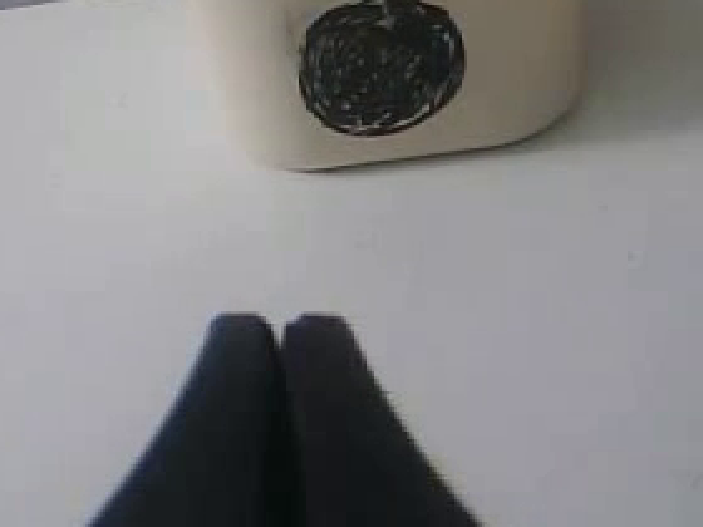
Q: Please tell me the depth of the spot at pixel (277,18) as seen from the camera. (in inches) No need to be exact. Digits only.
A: 19
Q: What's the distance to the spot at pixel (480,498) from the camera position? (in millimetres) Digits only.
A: 369
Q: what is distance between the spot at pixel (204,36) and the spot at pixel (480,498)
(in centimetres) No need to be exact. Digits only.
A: 23
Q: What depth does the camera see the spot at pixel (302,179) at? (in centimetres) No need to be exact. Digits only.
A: 53
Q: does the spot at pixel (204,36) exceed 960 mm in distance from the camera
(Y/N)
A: N.
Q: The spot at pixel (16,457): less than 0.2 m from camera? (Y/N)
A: N.
